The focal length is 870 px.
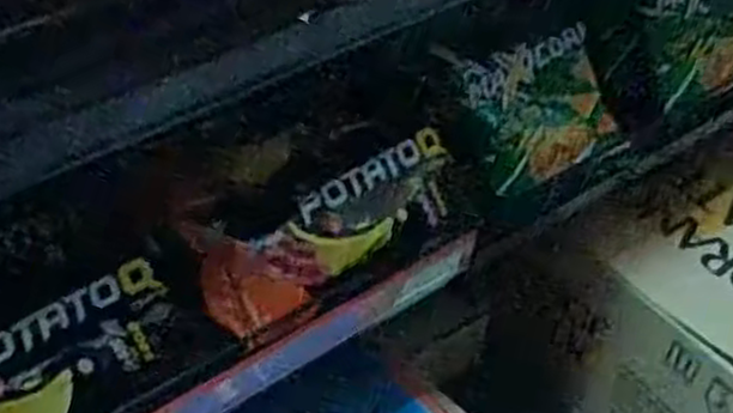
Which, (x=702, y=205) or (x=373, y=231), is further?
(x=702, y=205)

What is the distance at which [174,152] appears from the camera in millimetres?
582

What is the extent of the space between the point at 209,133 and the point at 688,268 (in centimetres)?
47.2

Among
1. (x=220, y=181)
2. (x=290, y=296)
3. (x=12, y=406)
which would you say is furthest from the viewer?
(x=220, y=181)

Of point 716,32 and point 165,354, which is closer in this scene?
point 165,354

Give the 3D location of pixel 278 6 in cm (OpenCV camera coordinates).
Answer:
(-5.9, -13.4, 59.8)

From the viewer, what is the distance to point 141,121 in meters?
0.574

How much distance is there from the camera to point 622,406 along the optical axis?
85.3cm

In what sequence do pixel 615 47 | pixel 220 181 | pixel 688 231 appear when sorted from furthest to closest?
1. pixel 688 231
2. pixel 615 47
3. pixel 220 181

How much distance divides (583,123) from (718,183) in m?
0.307

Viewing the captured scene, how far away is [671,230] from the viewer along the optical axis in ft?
2.762

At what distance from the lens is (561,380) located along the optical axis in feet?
2.872

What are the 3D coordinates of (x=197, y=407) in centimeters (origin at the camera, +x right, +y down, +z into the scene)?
(-9.9, 11.7, 50.7)

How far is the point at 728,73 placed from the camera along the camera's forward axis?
722 millimetres

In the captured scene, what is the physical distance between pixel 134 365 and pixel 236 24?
0.237 metres

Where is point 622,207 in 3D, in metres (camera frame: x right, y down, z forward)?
(0.250, 0.001, 0.850)

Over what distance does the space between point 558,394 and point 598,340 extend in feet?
0.228

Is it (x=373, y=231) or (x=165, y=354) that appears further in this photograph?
(x=373, y=231)

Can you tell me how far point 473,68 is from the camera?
62.0 cm

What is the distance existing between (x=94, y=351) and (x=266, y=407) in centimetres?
21.9

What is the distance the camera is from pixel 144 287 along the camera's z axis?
0.510 metres

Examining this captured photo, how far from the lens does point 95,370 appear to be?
48.9 cm

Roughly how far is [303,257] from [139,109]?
147mm
